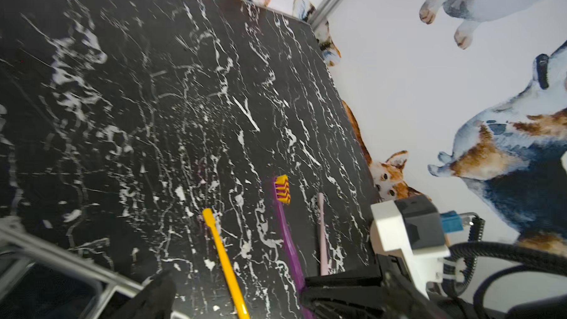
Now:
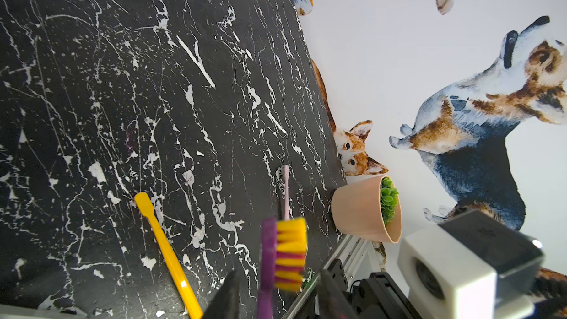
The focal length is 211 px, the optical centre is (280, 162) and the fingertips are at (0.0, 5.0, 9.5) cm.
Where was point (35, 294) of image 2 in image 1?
[141, 273]
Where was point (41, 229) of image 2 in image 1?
[147, 229]
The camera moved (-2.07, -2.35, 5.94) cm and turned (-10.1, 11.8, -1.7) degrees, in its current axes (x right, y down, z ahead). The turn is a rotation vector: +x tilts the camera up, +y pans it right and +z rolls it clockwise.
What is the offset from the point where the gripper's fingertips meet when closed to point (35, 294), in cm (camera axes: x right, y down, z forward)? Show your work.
In image 1: (141, 273)
Lens distortion: small
With the camera's turn undone = (141, 273) rotated by (10.1, -11.8, 1.7) degrees = (80, 239)
Shift in y = 239 - 294 = -55 px
Pixels from centre = 239 - 162 = 77 px
Depth = (focal length * move down - pixels from centre * move ahead) / shift = (211 * (-2.35) - 77 * 5.94) / (-55) = (-495.85 - 457.38) / (-55) = -953.23 / (-55) = 17.3 cm
Right of the camera ≈ -20.1 cm
Down from the camera ≈ 10.2 cm
From the fingertips = (right, down, depth) - fingertips = (-20.1, 10.2, 17.3) - (0.0, 5.0, 9.5) = (-20.1, 5.2, 7.8) cm
Is that point where the fingertips would close? no
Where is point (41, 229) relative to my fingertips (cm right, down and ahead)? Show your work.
In image 1: (147, 229)
Lens distortion: small
With the camera's turn undone = (147, 229) rotated by (10.1, -11.8, 1.7) degrees = (82, 192)
Shift in x = 82 - 41 = 41 px
Pixels from centre = 82 - 280 = -198 px
Depth = (focal length * move right - pixels from centre * move ahead) / shift = (211 * (-2.07) - (-198) * 5.94) / 41 = (-436.77 - (-1176.12)) / 41 = 739.35 / 41 = 18.0 cm
Right of the camera ≈ -20.4 cm
Down from the camera ≈ 5.5 cm
From the fingertips = (right, down, depth) - fingertips = (-20.4, 5.5, 18.0) - (0.0, 5.0, 9.5) = (-20.4, 0.5, 8.5) cm
Is that point where the fingertips would close? no
